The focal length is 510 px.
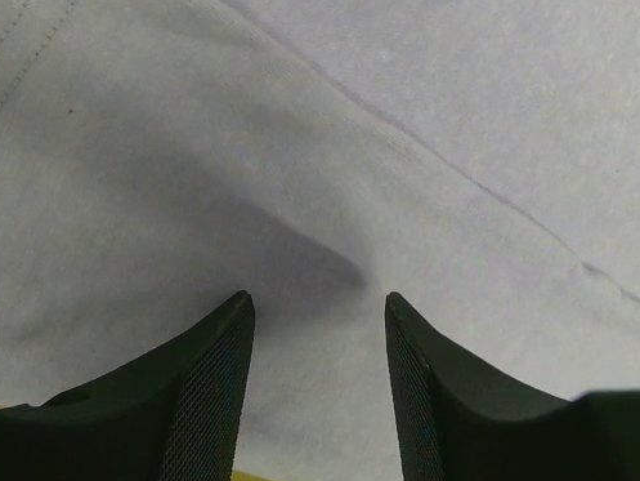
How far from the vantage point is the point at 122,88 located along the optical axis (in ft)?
0.41

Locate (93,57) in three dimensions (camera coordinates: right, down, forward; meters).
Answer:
(-0.054, -0.044, 0.122)

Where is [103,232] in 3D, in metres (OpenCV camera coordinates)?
(-0.057, -0.002, 0.136)

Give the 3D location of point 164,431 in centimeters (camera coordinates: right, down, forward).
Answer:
(-2.3, 2.8, 7.4)

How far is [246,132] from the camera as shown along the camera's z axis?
0.450ft

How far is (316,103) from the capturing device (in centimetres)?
14.0

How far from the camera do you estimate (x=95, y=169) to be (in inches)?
5.13

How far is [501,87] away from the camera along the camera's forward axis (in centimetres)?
15.3

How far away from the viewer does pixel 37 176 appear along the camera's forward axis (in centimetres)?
12.7

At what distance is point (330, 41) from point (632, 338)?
173mm

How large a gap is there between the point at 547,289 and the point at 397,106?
0.09m

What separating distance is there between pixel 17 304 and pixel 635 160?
20.3 cm

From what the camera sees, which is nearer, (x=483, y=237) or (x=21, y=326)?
(x=21, y=326)

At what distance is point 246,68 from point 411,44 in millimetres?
47

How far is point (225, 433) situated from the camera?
0.11 metres

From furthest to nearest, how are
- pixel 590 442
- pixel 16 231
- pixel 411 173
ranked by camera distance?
1. pixel 411 173
2. pixel 16 231
3. pixel 590 442

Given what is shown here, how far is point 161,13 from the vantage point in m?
0.12

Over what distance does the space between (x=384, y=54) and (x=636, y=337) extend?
0.16 meters

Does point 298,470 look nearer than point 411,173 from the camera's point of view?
No

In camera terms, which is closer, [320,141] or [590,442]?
[590,442]

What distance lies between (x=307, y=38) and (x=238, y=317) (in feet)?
0.25

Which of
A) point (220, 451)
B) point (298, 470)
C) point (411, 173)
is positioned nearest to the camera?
point (220, 451)

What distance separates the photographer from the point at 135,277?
0.14m
